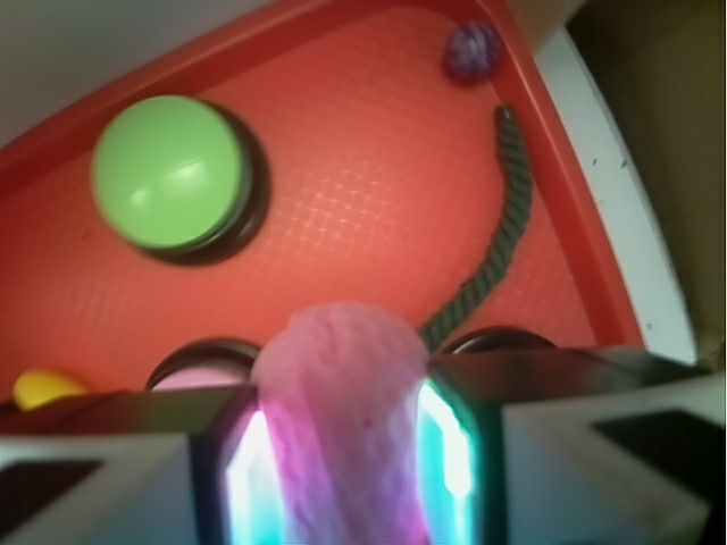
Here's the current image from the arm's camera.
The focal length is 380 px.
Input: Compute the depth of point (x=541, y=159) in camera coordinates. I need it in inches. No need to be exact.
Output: Approximately 7 in
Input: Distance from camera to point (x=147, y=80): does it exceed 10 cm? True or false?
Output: True
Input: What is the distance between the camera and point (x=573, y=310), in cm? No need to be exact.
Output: Approximately 20 cm
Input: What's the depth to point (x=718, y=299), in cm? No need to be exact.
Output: Approximately 19 cm
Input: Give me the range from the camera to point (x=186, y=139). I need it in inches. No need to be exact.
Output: Approximately 7 in
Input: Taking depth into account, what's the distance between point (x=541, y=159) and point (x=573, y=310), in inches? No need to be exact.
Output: Approximately 3 in
